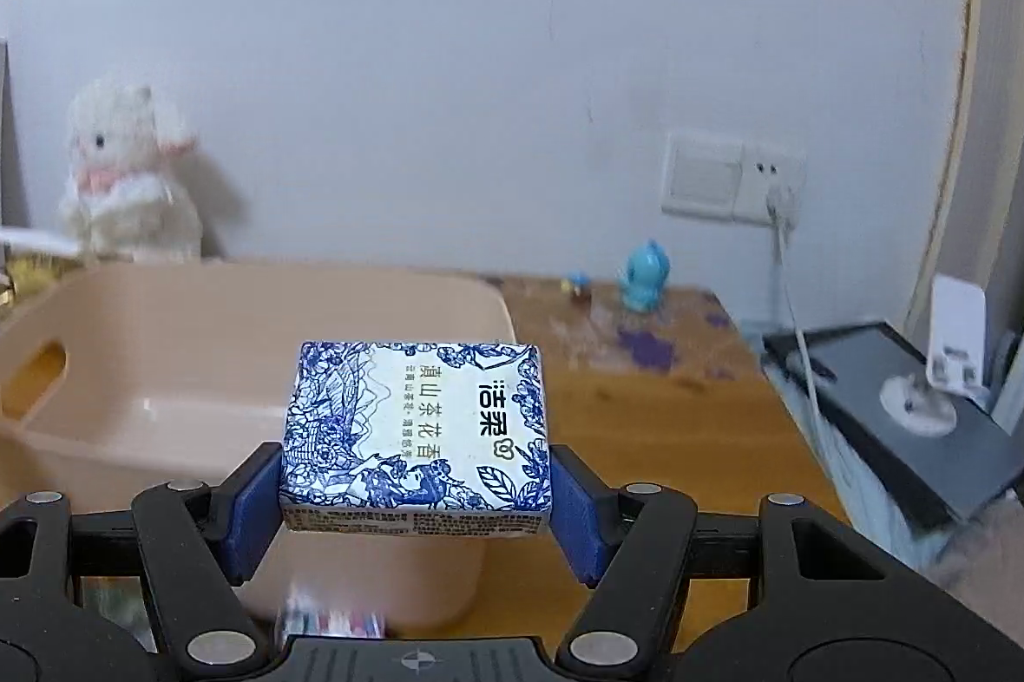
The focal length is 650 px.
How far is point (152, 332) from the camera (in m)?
0.445
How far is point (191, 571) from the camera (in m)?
0.072
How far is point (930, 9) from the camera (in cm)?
52.4
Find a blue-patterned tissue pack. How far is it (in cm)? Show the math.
Pixel: (417, 435)
Edges: (283, 438), (547, 440)
Apparent span = √((547 - 283)² + (440 - 438)²) = 264 px
True span ≈ 5.6 cm
Depth = focal length · true span / apparent span = 650 · 5.6 / 264 = 13.8 cm
